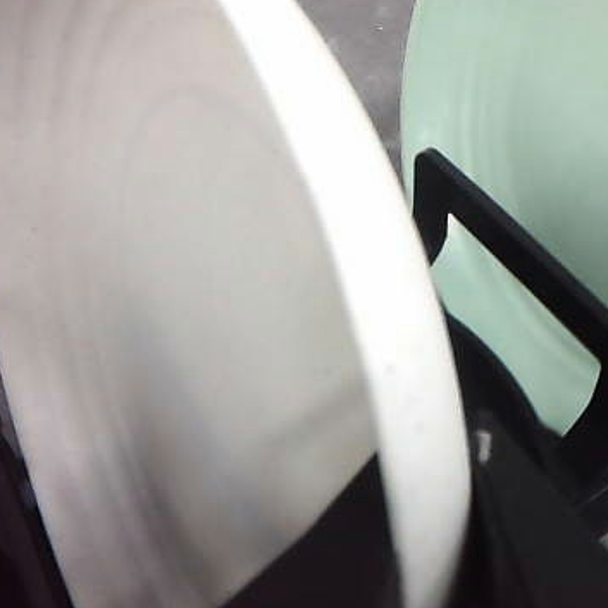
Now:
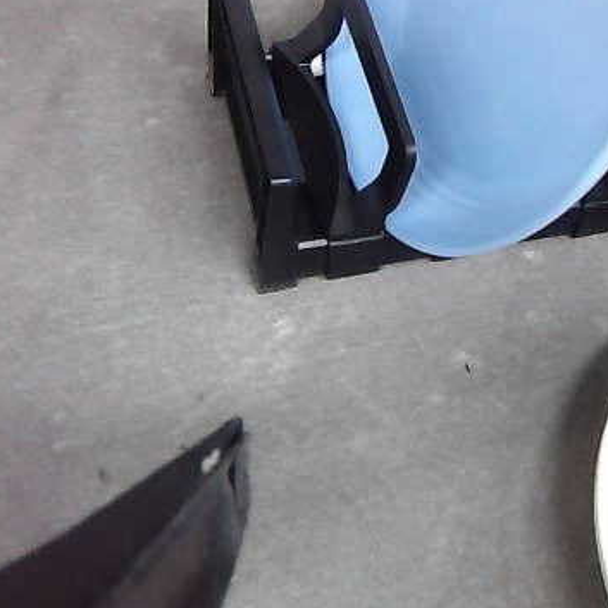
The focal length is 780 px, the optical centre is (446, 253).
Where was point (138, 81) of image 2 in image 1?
out of view
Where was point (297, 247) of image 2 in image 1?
out of view
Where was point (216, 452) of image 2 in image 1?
on the gripper
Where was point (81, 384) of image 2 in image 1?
out of view
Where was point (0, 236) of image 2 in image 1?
out of view
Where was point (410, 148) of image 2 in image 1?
out of view
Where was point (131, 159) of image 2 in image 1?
out of view
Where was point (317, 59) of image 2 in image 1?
out of view
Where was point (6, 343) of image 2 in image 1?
out of view
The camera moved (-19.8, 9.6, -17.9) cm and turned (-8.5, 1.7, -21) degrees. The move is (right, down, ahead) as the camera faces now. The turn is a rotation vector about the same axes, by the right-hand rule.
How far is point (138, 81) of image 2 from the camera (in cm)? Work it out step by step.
Same point in image 1: out of view, so can't triangulate
Estimated depth ~ 37.4 cm
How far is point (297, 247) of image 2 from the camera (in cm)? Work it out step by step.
Same point in image 1: out of view, so can't triangulate
Estimated depth ~ 31.8 cm
